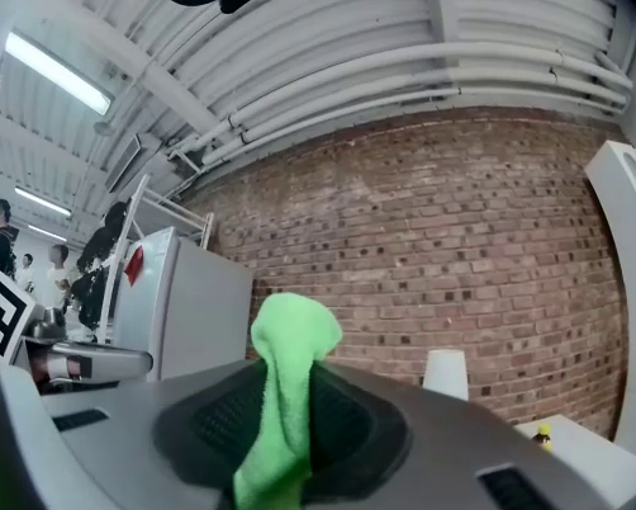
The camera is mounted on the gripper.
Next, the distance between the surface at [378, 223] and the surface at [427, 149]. 605 millimeters
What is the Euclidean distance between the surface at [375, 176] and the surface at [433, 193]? 338 millimeters
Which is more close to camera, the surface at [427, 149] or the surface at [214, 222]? the surface at [427, 149]
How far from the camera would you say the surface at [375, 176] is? 1082 millimeters
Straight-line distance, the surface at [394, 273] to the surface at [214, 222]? 1407 millimeters
